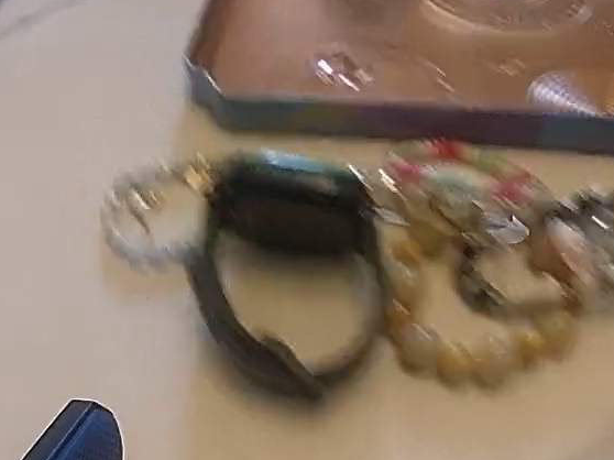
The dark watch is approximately 2.4 inches in width.
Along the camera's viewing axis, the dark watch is 7.8 inches out.
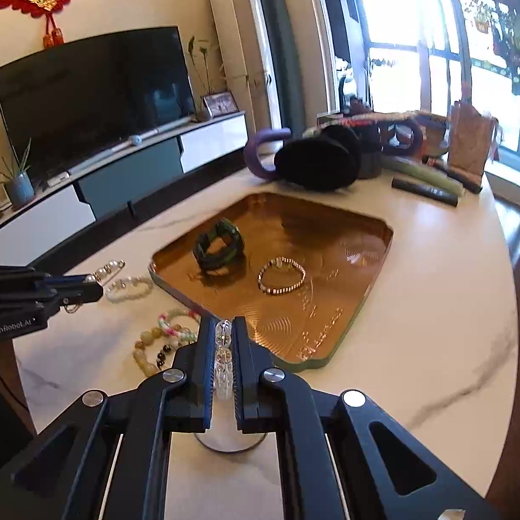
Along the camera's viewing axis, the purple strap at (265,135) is 19.0 inches out.
